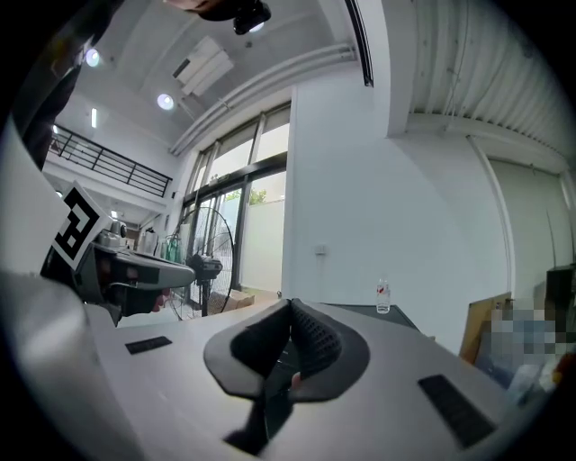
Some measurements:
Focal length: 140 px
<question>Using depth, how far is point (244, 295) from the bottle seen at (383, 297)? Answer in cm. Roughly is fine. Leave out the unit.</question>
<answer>146</answer>
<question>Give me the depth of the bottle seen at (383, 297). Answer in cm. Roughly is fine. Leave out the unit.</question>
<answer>60</answer>
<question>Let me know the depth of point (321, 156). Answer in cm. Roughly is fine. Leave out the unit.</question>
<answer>147</answer>
